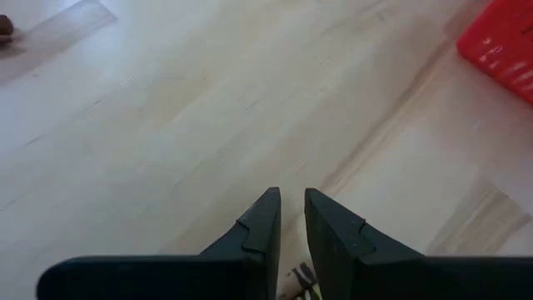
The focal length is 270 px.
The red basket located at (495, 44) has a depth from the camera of 14 cm.
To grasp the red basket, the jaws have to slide right.
